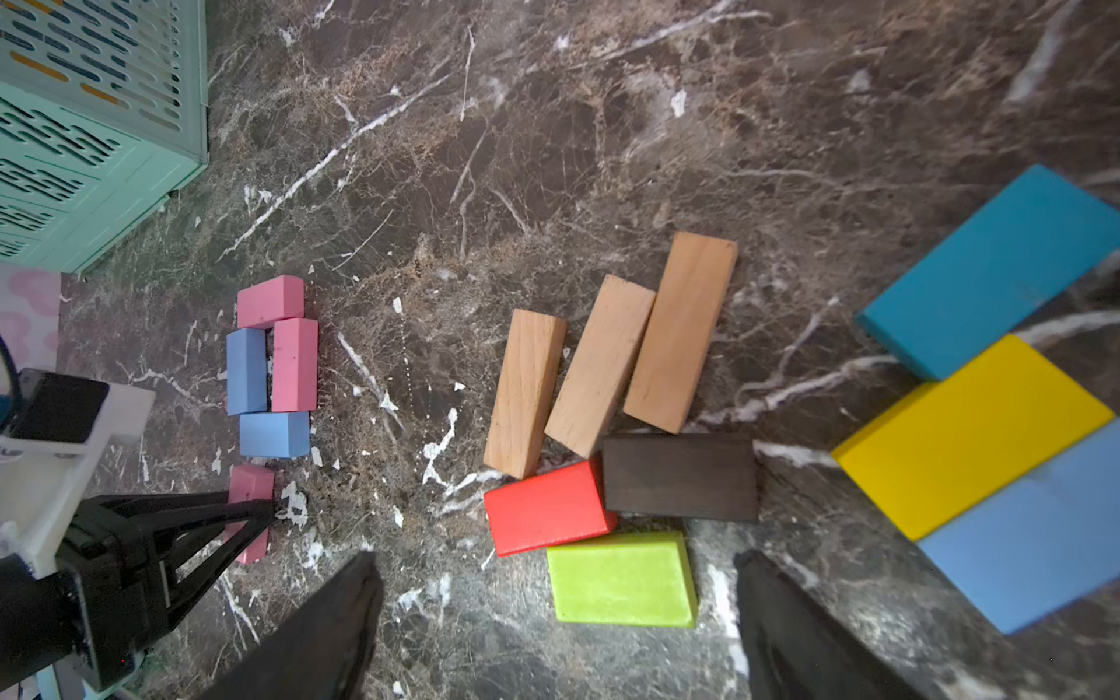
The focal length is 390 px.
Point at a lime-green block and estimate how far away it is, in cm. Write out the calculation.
Location: (620, 577)
Opposite edges: (551, 579), (692, 579)
Apparent span = 692 − 551 = 141 px
True span ≈ 6.1 cm
Distance from the camera = focal length × true span / apparent span = 390 × 6.1 / 141 = 16.9 cm
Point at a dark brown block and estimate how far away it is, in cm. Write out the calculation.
Location: (667, 475)
Opposite edges: (604, 475), (755, 478)
Apparent span = √((755 − 604)² + (478 − 475)²) = 151 px
True span ≈ 5.9 cm
Distance from the camera = focal length × true span / apparent span = 390 × 5.9 / 151 = 15.2 cm
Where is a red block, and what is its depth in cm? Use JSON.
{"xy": [542, 511], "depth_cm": 18.3}
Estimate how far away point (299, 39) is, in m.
0.319
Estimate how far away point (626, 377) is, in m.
0.174
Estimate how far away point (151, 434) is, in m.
0.391
